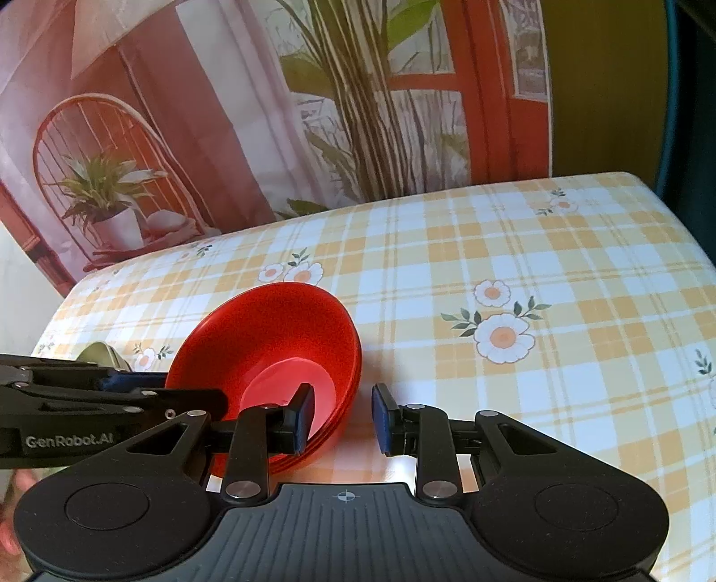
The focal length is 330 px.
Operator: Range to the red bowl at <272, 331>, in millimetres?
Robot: 194
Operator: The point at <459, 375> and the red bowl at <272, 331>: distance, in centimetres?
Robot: 11.6
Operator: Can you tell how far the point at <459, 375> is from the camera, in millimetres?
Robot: 195
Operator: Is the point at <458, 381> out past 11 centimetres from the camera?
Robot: yes
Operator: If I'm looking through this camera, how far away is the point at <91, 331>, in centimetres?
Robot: 37.5
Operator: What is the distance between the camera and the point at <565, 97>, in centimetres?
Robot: 26.6
